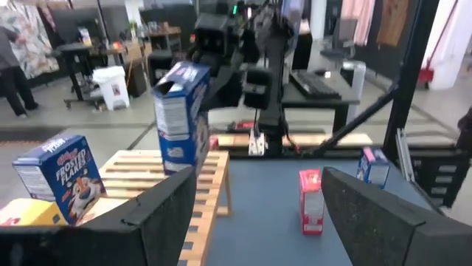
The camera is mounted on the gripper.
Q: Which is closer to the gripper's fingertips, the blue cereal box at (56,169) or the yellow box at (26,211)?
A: the yellow box
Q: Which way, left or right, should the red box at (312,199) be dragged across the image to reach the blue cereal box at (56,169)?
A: left
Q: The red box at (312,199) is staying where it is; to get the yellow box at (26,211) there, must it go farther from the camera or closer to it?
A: farther
